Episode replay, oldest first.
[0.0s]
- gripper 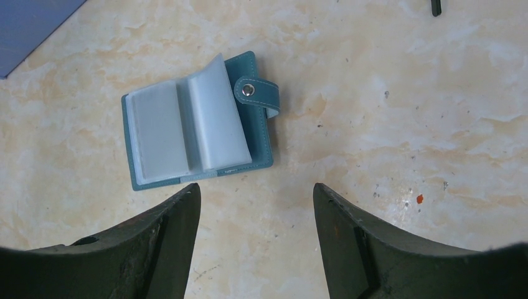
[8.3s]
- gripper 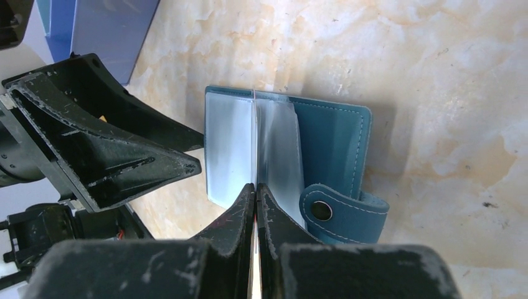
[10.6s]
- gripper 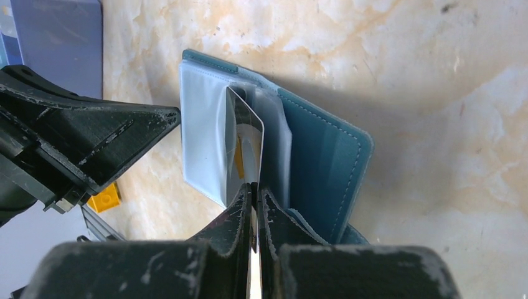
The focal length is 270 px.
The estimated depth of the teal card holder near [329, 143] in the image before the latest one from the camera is 15 cm.
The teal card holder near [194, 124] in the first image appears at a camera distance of 26 cm.
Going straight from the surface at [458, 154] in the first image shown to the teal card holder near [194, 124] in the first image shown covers 23 cm.
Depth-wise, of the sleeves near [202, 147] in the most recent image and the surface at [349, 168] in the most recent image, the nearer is the surface at [349, 168] in the most recent image.
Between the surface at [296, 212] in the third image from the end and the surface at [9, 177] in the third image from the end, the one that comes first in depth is the surface at [296, 212] in the third image from the end.
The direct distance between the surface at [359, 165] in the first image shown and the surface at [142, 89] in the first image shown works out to 22 cm.
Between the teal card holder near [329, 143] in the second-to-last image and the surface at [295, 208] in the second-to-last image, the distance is 4 cm.
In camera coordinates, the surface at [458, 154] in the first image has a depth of 21 cm.
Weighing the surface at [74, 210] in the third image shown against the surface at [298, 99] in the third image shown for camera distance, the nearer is the surface at [298, 99] in the third image shown.
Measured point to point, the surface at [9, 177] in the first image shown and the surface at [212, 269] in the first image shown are 29 cm apart.
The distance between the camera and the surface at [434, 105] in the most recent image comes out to 10 cm.
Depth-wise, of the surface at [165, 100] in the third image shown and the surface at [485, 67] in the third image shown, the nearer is the surface at [485, 67] in the third image shown.
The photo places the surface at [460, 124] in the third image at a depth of 9 cm.
